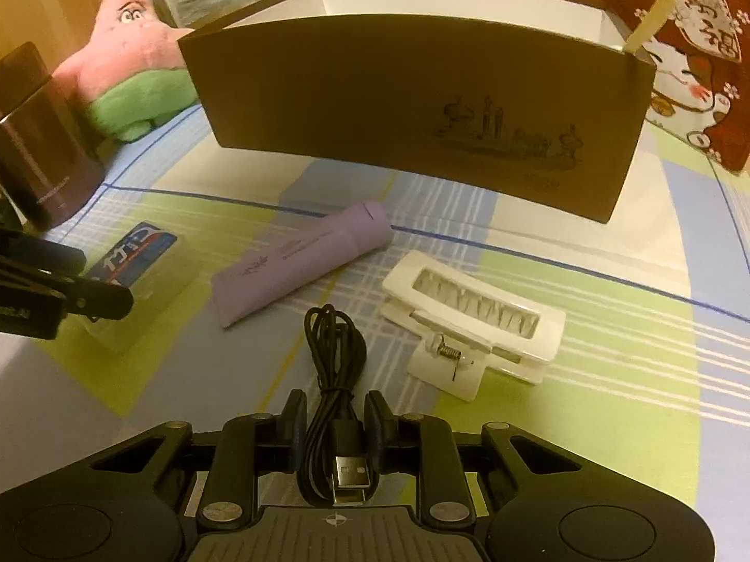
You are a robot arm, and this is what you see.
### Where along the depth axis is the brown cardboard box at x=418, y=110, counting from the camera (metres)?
Looks like 0.219 metres.

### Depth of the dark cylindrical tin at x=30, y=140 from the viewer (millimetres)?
The camera is 260 millimetres from the dark cylindrical tin at x=30, y=140.

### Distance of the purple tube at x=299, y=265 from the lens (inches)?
Close to 8.3 inches.

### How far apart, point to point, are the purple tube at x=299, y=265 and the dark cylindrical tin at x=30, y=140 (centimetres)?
Straight line: 31.0 centimetres.

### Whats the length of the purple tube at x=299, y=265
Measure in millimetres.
Roughly 115 millimetres at its longest.

